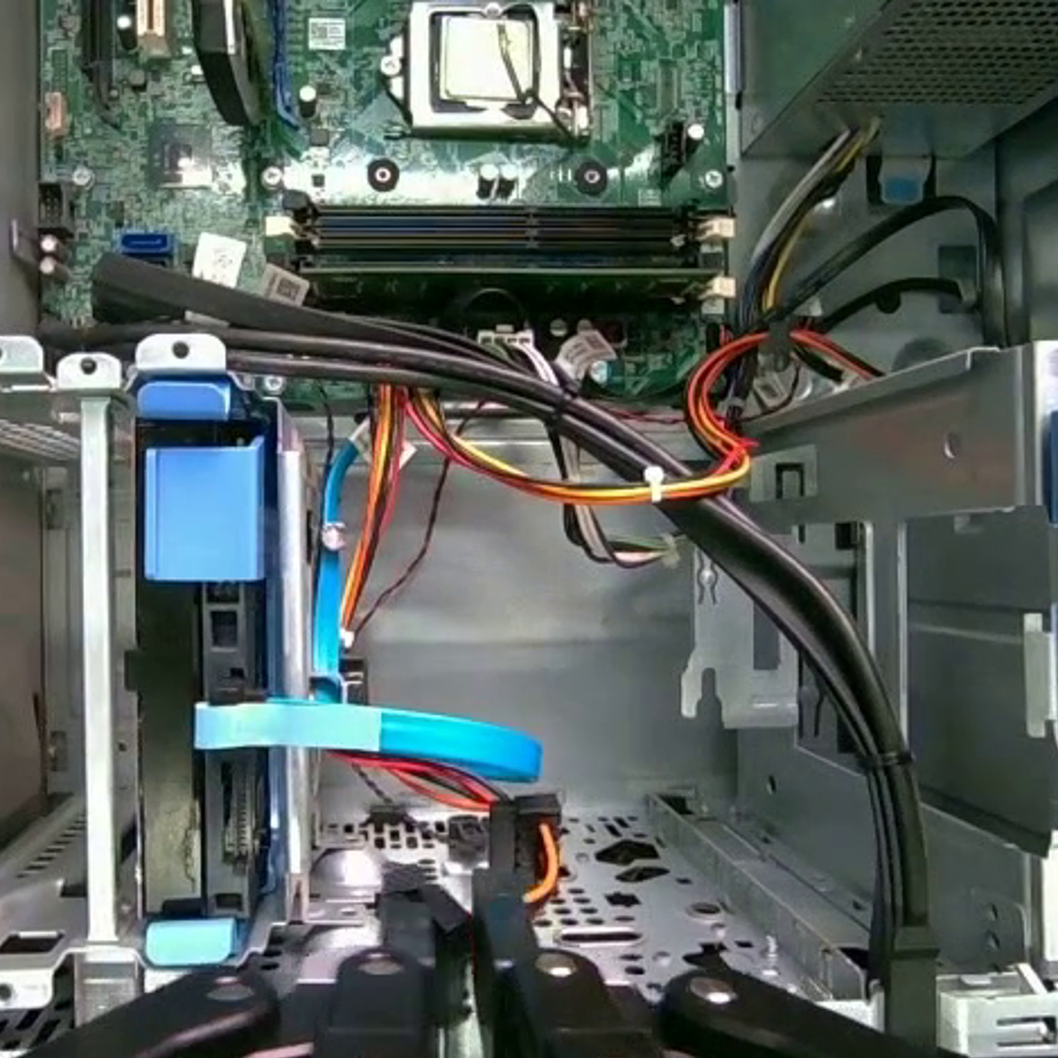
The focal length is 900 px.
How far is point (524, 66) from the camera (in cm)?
31.0
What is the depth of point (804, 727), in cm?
28.3
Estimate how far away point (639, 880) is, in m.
0.26
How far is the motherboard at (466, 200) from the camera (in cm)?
31.5
